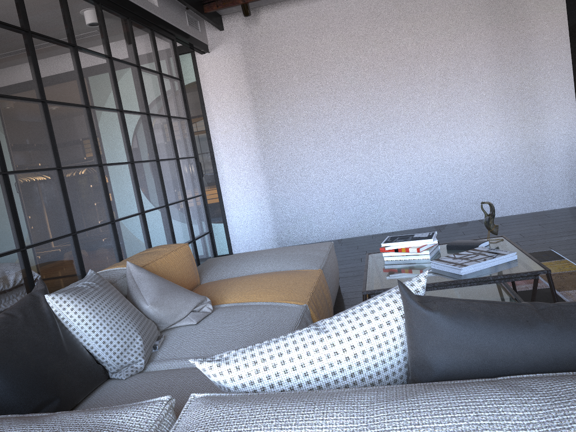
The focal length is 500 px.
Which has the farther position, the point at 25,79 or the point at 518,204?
the point at 518,204

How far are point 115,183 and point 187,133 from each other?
155 cm

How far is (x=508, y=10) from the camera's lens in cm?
514

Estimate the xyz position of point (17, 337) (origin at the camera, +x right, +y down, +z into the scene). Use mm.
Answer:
(-788, 343, 1451)

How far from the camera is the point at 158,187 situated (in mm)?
3996

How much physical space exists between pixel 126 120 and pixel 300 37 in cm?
265

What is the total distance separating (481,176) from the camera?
5.43m

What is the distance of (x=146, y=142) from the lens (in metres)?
3.91

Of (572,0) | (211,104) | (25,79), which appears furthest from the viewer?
(572,0)

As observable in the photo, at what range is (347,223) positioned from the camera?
576 centimetres

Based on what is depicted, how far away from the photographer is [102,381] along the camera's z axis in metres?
1.66

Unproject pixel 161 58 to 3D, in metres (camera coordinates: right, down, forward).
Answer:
(-1.12, -1.43, 4.44)

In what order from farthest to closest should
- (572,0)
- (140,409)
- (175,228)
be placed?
(572,0)
(175,228)
(140,409)

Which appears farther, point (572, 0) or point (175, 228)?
point (572, 0)

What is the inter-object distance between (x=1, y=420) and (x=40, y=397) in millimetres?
552

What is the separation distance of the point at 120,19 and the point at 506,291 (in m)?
3.28

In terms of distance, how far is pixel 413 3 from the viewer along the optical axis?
5.29 metres

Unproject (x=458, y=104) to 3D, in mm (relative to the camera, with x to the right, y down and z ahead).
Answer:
(1834, -1229, 5360)

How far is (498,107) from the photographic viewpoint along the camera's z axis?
5.29 metres

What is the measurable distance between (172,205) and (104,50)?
51.9 inches

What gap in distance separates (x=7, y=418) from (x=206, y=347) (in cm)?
91

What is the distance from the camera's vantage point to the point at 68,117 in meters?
2.96

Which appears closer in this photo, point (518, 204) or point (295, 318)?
point (295, 318)
